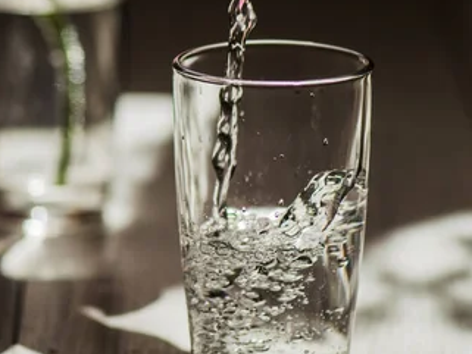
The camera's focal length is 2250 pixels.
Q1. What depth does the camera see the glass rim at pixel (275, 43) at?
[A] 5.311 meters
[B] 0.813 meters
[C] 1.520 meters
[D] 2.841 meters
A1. [B] 0.813 meters

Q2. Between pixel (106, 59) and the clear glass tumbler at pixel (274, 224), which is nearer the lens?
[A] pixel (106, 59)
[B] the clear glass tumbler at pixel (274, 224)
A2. [B] the clear glass tumbler at pixel (274, 224)

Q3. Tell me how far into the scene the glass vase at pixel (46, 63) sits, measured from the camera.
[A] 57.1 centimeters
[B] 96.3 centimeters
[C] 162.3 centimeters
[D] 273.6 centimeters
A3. [B] 96.3 centimeters

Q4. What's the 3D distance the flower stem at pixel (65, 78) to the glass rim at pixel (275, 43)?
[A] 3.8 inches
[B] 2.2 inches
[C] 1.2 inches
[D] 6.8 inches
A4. [D] 6.8 inches

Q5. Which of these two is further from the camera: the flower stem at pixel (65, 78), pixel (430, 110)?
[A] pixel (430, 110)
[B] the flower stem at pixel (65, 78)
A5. [A] pixel (430, 110)

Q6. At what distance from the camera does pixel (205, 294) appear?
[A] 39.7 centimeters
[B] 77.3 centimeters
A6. [B] 77.3 centimeters

